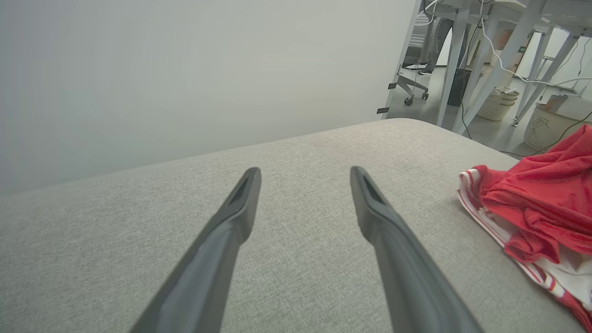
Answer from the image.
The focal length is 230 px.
Who is nearer to the camera, the pale wall @ 184,69 or point 298,262? Use a full sentence.
Comparing the pale wall @ 184,69 and point 298,262, the smaller distance from the camera belongs to point 298,262.

Depth reading at point 342,76? Use a full sentence.
Relative to the camera, point 342,76 sits at a depth of 68.9 cm.

How much is the distance from point 342,76 to point 108,305? Tell me briefly.
From point 342,76 to point 108,305 it is 70.1 cm.

Which one is farther, camera-wise: point 391,37 or point 108,305? Use a full sentence.
Of point 391,37 and point 108,305, the one farther from the camera is point 391,37.

Figure out whether point 496,172 or point 465,281 is nearer the camera. Use a full sentence.
Comparing point 465,281 with point 496,172, the nearer to the camera is point 465,281.

